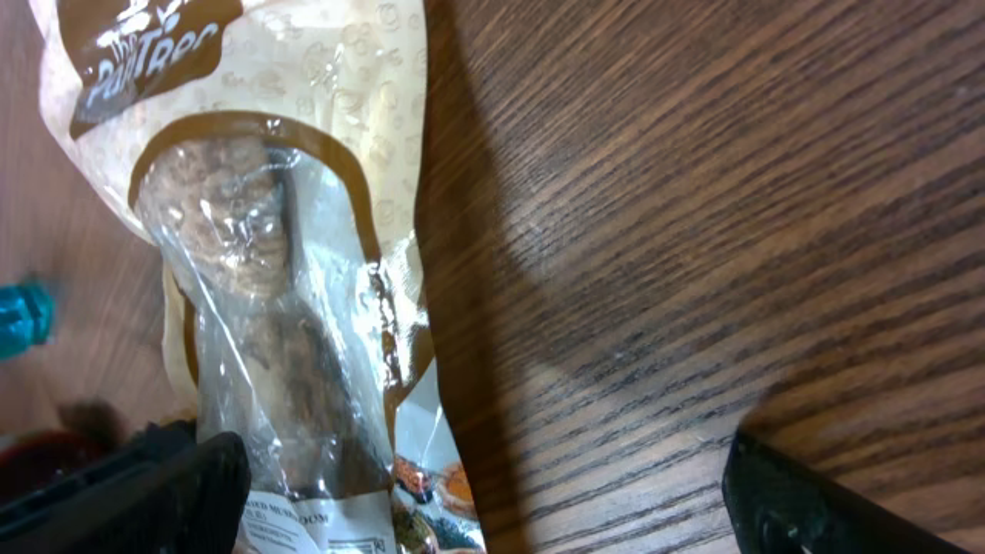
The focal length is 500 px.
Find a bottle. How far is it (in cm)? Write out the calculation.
Location: (25, 300)
Opposite edges: (26, 283), (26, 350)
Size in pixels = 350 - 283 = 67 px
Actual size: about 4.0 cm
Depth = focal length * actual size / size in pixels = 500 * 4.0 / 67 = 29.9 cm
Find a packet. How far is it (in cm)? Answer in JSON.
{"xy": [234, 106], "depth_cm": 11.2}
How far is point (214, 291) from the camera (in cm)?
12.2
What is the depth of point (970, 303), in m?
0.072
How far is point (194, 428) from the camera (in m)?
0.166
